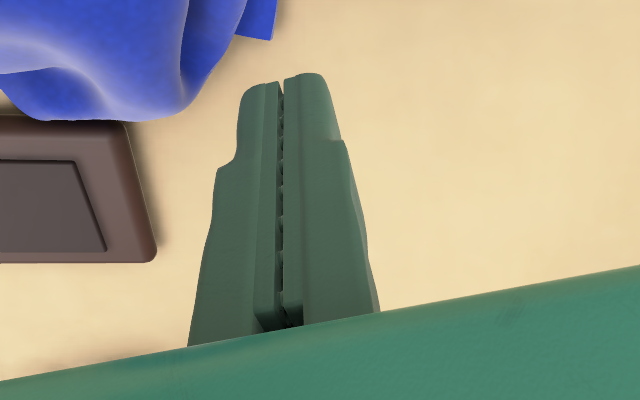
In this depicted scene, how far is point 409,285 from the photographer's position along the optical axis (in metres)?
0.281

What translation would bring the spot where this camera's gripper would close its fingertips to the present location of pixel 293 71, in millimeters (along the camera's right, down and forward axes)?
(-2, -14, 40)

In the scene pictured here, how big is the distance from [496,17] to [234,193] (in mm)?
133

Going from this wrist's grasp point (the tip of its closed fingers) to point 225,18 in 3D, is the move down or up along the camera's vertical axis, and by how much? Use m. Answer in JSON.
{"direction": "up", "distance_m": 0.021}

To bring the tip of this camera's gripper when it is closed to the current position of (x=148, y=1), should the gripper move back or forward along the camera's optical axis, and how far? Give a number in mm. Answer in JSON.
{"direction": "back", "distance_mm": 25}

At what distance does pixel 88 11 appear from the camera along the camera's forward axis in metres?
0.111

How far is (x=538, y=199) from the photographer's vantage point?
0.237 meters

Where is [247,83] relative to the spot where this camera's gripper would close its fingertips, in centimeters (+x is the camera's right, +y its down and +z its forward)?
(-2.0, -1.0, 4.3)

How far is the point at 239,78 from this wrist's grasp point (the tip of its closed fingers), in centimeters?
4.8

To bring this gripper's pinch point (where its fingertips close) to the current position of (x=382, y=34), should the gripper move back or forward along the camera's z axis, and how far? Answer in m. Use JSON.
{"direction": "forward", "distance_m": 0.032}

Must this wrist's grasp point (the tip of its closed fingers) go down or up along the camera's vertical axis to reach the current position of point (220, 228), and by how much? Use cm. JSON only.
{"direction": "down", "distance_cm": 4.1}

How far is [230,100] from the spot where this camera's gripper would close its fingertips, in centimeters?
5.5

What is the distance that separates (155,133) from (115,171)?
0.075ft

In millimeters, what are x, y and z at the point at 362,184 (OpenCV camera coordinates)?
(20, -7, 223)

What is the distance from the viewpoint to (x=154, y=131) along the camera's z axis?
19.7 cm

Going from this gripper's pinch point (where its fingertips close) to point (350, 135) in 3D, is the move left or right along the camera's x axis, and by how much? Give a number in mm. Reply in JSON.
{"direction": "right", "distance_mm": 22}

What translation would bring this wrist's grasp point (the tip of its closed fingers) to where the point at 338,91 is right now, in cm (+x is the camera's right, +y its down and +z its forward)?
(1.6, -0.8, 4.7)

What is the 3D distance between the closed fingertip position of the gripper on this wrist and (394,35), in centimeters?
5.5

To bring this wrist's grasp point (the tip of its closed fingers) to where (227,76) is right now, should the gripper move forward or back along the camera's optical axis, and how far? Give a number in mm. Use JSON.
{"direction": "forward", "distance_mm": 40}

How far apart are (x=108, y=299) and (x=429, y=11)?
9.16 inches
